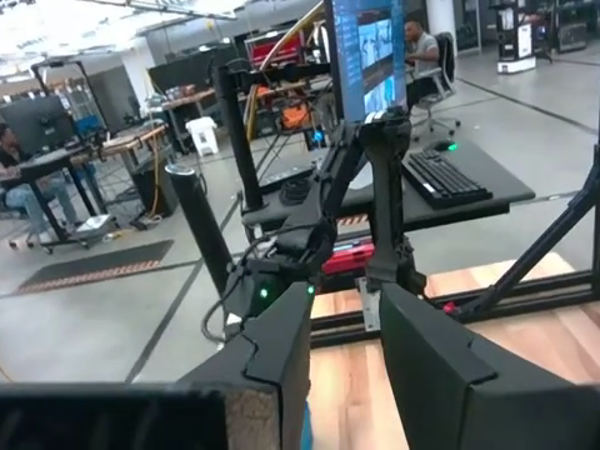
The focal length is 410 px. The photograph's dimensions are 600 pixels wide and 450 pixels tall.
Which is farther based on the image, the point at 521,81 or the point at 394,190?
the point at 521,81

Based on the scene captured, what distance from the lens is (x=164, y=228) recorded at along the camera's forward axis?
4.196 metres

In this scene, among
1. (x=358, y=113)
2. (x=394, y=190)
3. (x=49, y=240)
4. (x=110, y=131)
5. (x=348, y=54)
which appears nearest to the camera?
(x=394, y=190)

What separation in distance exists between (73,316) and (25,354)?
0.380 metres

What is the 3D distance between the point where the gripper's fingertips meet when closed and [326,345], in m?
0.727

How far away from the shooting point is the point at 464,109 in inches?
206.69

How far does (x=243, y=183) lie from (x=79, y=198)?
172.89 inches

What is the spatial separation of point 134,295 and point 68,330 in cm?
48.0

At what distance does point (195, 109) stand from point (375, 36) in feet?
16.605

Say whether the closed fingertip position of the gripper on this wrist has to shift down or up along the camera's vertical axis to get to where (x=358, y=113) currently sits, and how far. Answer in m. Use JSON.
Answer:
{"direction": "up", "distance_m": 0.290}

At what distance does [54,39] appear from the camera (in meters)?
4.860

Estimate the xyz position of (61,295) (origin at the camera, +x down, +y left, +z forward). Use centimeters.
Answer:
(58.1, 195.6, 334.1)

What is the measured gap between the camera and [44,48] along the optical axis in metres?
4.882

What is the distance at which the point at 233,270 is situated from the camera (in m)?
0.589

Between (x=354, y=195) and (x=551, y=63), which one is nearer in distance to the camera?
(x=354, y=195)

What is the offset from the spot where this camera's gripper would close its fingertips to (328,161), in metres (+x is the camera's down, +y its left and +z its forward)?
(-0.118, -0.031, 0.519)

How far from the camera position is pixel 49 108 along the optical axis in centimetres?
389.3

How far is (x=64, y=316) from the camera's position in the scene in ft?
9.849

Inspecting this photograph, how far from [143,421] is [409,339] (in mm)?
58

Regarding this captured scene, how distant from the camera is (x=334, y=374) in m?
0.728

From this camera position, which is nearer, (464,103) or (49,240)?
(49,240)

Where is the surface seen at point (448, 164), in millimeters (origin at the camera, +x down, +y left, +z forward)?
(-192, -470, 1272)

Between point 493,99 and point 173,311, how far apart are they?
15.939 ft

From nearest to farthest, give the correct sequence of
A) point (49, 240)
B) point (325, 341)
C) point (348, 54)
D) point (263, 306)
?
point (263, 306) < point (325, 341) < point (348, 54) < point (49, 240)

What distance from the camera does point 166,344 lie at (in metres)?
2.402

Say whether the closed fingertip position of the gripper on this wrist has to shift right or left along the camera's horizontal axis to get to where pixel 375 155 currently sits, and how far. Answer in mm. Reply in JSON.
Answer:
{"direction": "right", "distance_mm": 110}

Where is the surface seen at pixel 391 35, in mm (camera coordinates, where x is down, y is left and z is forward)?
(-573, -279, 1219)
